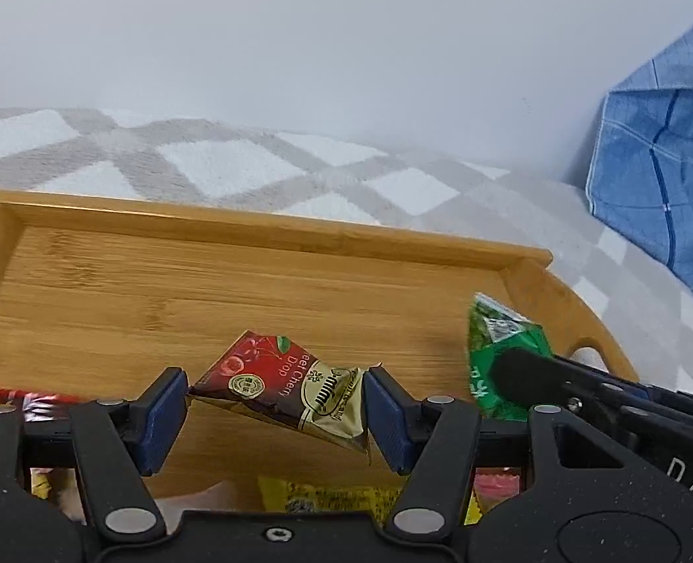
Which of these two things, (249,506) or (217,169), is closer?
(249,506)

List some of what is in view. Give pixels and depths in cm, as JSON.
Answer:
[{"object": "red-and-gold packet", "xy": [290, 391], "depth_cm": 15.0}, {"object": "wooden tray", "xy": [162, 234], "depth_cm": 25.8}]

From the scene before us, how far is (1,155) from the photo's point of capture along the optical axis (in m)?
0.298

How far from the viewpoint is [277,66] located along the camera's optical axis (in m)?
0.428

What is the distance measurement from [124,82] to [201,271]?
0.879 ft

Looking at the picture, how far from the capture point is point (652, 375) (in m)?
0.321

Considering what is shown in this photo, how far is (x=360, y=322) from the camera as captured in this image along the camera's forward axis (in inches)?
10.19

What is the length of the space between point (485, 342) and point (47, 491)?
170mm

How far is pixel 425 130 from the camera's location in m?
0.514

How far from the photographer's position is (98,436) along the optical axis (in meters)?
0.079

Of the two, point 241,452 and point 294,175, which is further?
point 294,175

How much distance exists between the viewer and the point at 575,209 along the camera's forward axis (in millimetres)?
510

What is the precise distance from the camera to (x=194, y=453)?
17.9cm

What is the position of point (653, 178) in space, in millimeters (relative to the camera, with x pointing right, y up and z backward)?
(390, 121, -522)

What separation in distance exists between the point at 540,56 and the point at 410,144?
182 millimetres

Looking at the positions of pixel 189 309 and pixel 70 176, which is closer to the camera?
pixel 189 309

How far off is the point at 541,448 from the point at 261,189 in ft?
0.984

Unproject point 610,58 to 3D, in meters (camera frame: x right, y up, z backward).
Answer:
(0.326, 0.257, -0.485)
